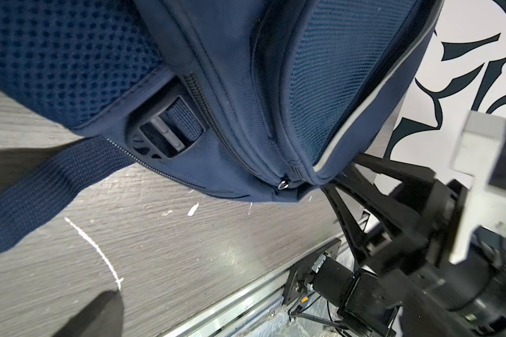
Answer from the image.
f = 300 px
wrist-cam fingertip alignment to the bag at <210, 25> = 1.3 cm left, 7.6 cm up.
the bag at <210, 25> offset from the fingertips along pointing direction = 3.8 cm.
